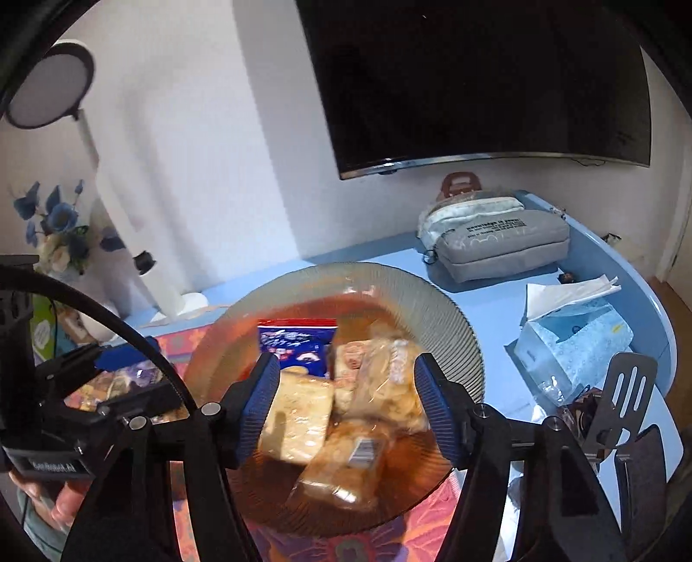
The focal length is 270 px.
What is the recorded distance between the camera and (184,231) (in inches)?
15.66

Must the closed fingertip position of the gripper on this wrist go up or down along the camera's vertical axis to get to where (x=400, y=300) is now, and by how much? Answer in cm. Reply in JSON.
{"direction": "up", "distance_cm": 2.4}

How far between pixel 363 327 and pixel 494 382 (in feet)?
0.52

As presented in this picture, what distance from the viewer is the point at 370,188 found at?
407 millimetres

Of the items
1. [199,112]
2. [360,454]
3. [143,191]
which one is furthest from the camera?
[143,191]

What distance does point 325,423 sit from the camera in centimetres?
18.3

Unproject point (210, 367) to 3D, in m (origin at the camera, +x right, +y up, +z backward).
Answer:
(-0.137, -0.080, -0.240)

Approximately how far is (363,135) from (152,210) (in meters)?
0.37

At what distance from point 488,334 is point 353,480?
0.22m

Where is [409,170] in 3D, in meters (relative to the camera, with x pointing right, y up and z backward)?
(0.105, 0.193, -0.391)

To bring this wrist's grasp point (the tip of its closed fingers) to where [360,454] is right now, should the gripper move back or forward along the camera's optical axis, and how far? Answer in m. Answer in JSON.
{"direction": "forward", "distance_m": 0.025}

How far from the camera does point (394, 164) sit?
29.2cm

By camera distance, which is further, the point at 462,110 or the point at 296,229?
the point at 296,229

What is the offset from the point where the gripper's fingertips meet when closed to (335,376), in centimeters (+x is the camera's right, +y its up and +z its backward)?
(-0.9, -4.2, -10.2)

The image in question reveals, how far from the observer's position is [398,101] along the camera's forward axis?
245 millimetres

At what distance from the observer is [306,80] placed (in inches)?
11.25

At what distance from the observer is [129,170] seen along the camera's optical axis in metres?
0.30

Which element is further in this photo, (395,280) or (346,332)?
(346,332)

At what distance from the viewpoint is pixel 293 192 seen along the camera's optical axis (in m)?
0.40

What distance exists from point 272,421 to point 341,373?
7.6 centimetres

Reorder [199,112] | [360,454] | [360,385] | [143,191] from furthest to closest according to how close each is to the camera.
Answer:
[143,191], [199,112], [360,385], [360,454]

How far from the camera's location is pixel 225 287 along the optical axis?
458 mm

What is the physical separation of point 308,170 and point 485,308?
319 millimetres

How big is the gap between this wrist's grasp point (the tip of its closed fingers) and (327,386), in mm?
76

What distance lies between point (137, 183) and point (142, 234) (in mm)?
101

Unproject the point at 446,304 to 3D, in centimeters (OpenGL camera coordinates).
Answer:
(8.9, -1.4, -22.0)

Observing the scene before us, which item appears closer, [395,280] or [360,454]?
[360,454]
